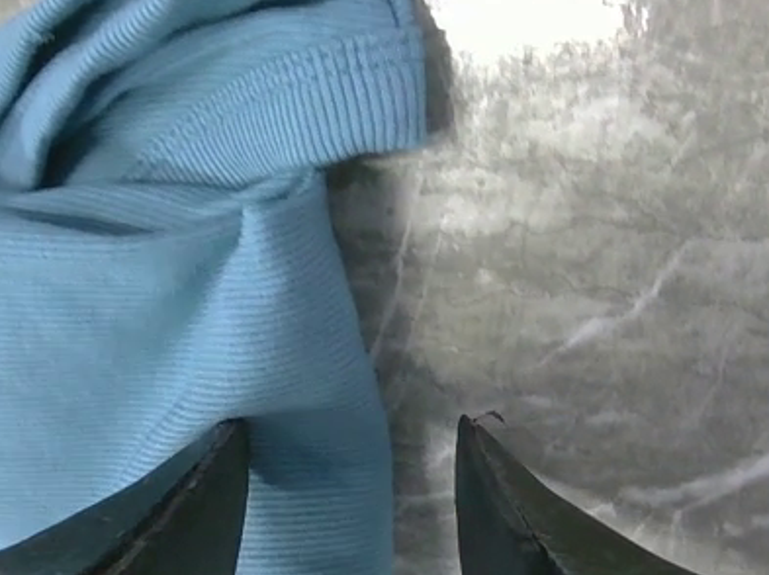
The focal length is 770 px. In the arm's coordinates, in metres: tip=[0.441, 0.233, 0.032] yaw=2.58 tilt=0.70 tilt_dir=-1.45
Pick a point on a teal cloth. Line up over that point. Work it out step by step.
Teal cloth: pixel (61, 255)
Where the gripper would land: (348, 439)
Gap right in the image ≈ -0.052 m
Gap up in the image ≈ 0.034 m
Image right, in the arm's axes = (cos(yaw), sin(yaw)) = (cos(2.58), sin(2.58)) = (-0.846, 0.533)
Image up, in the arm's axes = (-sin(yaw), cos(yaw)) = (-0.533, -0.846)
Move = gap right × image right + gap up × image up = -0.052 × (-0.846, 0.533) + 0.034 × (-0.533, -0.846) = (0.026, -0.056) m
Target = tip + move = (0.441, 0.233) + (0.026, -0.056) = (0.467, 0.177) m
Length of the move = √(0.026² + (-0.056)²) = 0.062 m
Already lined up (within 0.02 m)? 0.062 ≥ 0.02, so no
